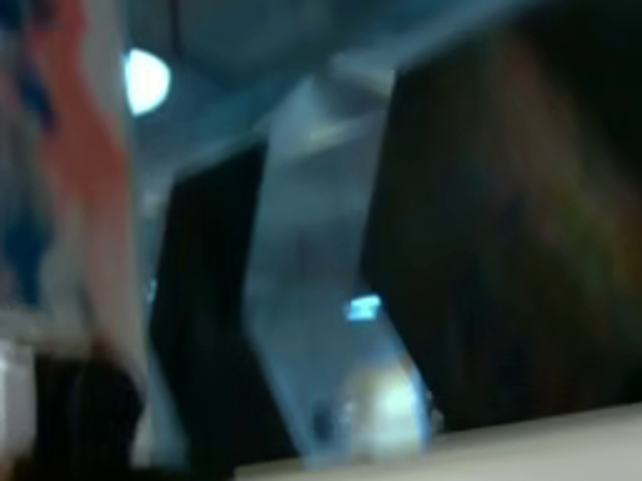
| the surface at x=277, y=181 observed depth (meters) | 3.4 |
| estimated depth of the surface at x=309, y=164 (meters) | 3.3 |
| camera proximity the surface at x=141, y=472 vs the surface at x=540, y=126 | surface at x=141, y=472 |
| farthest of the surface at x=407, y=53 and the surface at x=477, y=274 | surface at x=407, y=53 |
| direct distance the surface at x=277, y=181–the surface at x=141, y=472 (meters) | 3.0 |
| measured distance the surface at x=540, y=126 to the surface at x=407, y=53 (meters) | 0.7 |
